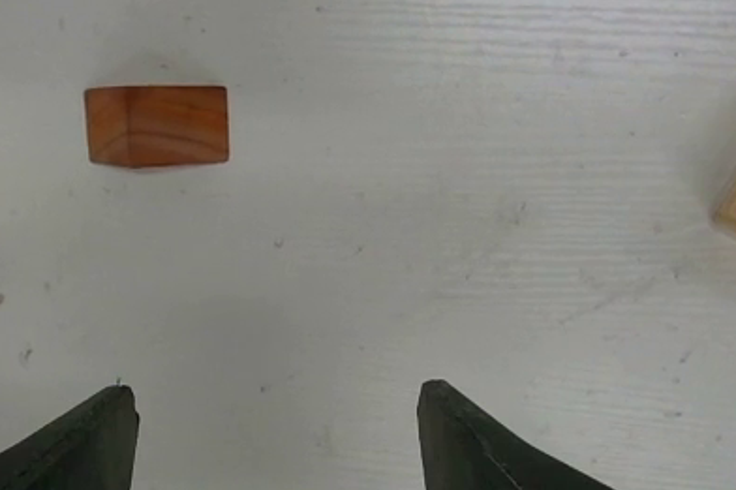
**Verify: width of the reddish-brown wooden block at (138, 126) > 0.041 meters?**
no

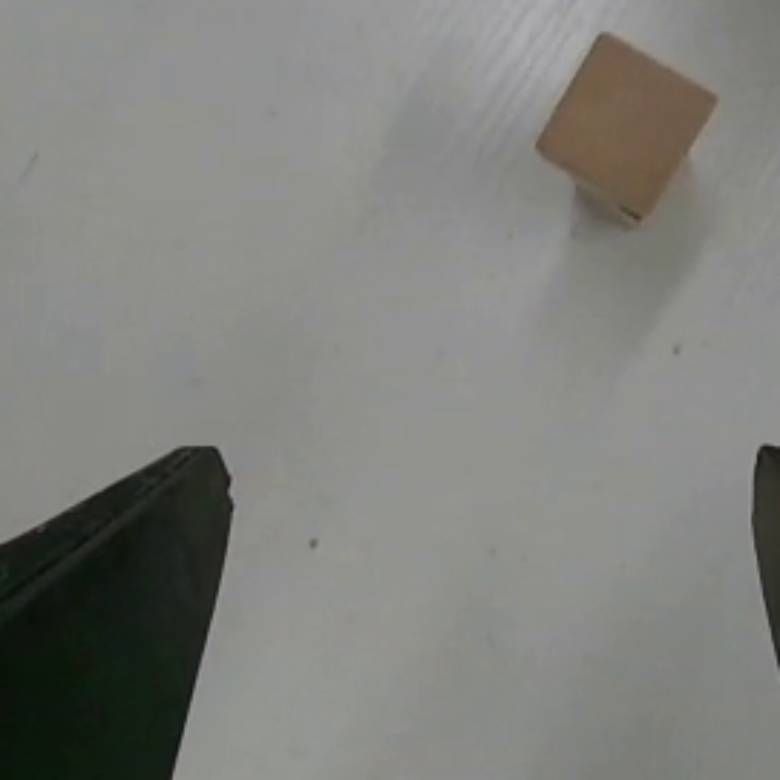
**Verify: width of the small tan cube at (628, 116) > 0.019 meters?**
yes

